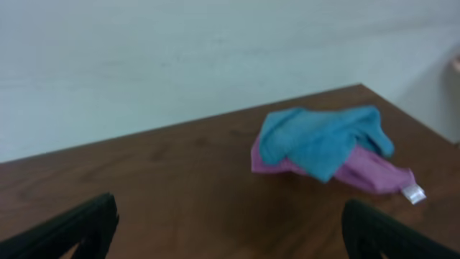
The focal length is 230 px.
### Which side edge of the image, left or right, would the purple cloth at (366, 172) reach first if pushed sideways along the shortest route out?
a) right
b) left
a)

### With the picture turned half a revolution, where would the gripper lie relative to the small white tag at (412, 191), right or left?
a) left
b) right
b)

